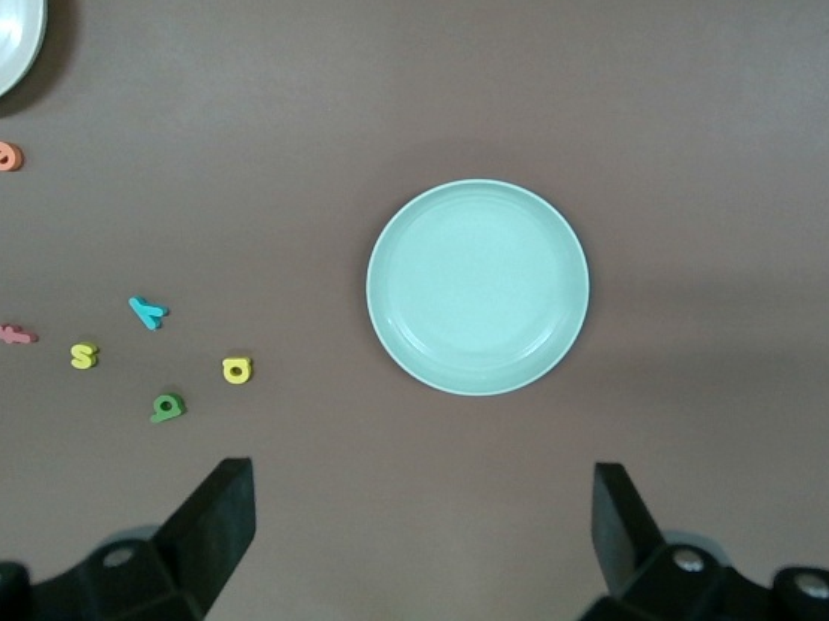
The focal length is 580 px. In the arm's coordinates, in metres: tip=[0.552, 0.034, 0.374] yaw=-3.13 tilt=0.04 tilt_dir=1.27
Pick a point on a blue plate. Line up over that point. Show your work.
Blue plate: at (478, 273)
Spot straight below the gripper: (456, 266)
Gap right in the image ≈ 0.021 m
Gap up in the image ≈ -0.007 m
Image right, in the arm's axes = (cos(yaw), sin(yaw)) = (cos(-3.13), sin(-3.13)) = (-1.000, -0.012)
Image up, in the arm's axes = (-sin(yaw), cos(yaw)) = (0.012, -1.000)
Move = gap right * image right + gap up * image up = 0.021 * (-1.000, -0.012) + (-0.007) * (0.012, -1.000) = (-0.021, 0.007) m
New position = tip + move = (0.552, 0.034) + (-0.021, 0.007) = (0.531, 0.041) m
Distance to move = sqrt((-0.021)^2 + 0.007^2) = 0.022 m
Already lined up (within 0.02 m)? 0.022 >= 0.02, so no
